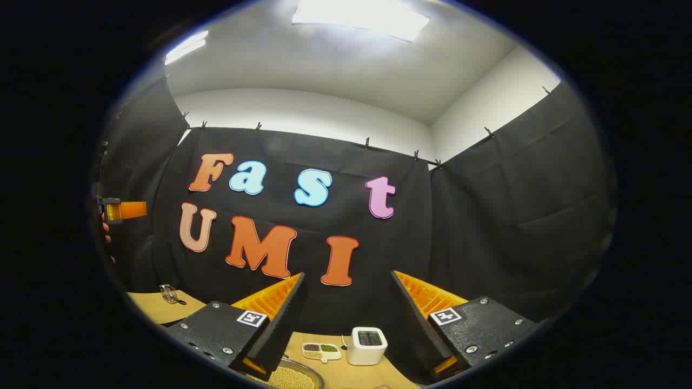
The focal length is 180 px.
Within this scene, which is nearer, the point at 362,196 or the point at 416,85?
the point at 362,196

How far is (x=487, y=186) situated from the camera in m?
0.591

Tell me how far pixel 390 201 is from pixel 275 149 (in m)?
0.659

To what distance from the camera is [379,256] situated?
738 millimetres

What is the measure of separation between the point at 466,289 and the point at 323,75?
8.086 ft

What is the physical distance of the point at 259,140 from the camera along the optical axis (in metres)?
0.792

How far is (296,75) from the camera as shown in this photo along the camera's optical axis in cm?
152.7

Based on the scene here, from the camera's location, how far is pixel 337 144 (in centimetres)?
89.5

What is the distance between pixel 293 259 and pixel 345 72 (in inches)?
82.39

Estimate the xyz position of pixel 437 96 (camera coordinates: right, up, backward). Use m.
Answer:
(1.068, 1.373, -1.513)

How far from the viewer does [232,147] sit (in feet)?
2.448

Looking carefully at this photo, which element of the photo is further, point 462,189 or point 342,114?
point 342,114

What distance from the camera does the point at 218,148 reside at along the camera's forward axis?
725mm

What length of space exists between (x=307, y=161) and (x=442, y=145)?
1.585m

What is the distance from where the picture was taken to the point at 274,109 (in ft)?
5.268

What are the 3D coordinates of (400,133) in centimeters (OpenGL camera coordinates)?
(64.3, 89.4, -189.9)

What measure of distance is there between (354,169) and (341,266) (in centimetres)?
53.7

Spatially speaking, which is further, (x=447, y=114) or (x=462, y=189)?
(x=447, y=114)

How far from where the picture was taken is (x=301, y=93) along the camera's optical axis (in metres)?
1.751

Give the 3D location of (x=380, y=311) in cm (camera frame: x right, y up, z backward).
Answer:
(16.0, -61.3, -65.1)

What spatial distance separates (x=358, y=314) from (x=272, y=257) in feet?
1.612
